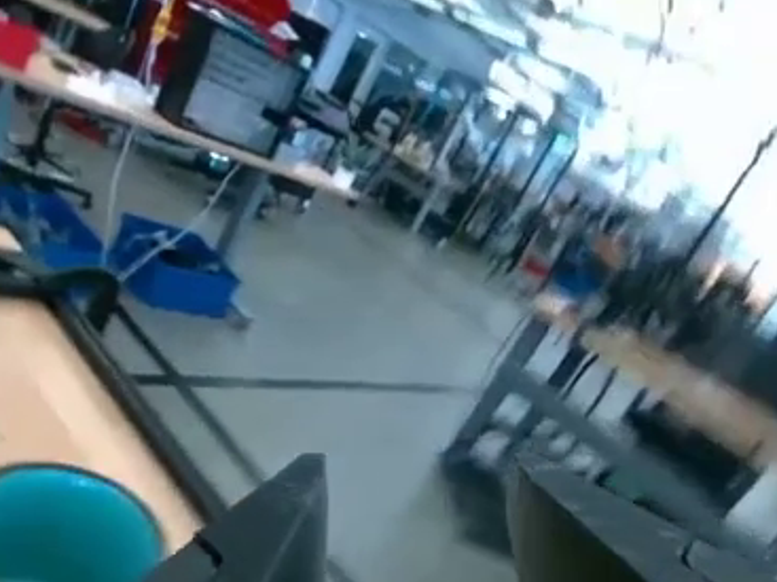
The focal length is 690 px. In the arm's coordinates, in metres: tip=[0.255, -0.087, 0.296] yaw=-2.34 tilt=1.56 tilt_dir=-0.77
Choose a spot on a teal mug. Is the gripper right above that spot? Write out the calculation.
Teal mug: pixel (51, 532)
Where the gripper would land: below the image
Error right in the image ≈ -0.087 m
Error up in the image ≈ 0.245 m
Image right, in the arm's axes = (cos(yaw), sin(yaw)) = (cos(-2.34), sin(-2.34)) = (-0.696, -0.718)
Image up, in the arm's axes = (-sin(yaw), cos(yaw)) = (0.718, -0.696)
Move = error right × image right + error up × image up = -0.087 × (-0.696, -0.718) + 0.245 × (0.718, -0.696) = (0.236, -0.108) m
Target = tip + move = (0.255, -0.087) + (0.236, -0.108) = (0.491, -0.195) m
Distance to move = √(0.236² + (-0.108)²) = 0.260 m
Lined up (within 0.02 m)? 0.260 ≥ 0.02, so no
